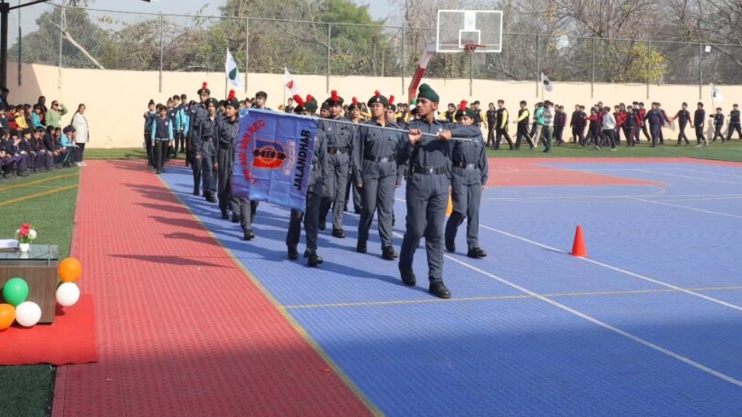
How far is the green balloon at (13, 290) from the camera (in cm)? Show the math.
Opposite edges: (16, 277), (16, 307)
Actual size ≈ 25.3 cm
Size in the image = 307 − 277 = 30 px
Focal length ≈ 850 px
Distance from the camera = focal length × actual size ÷ size in the image = 850 × 25.3 ÷ 30 = 716.8 cm
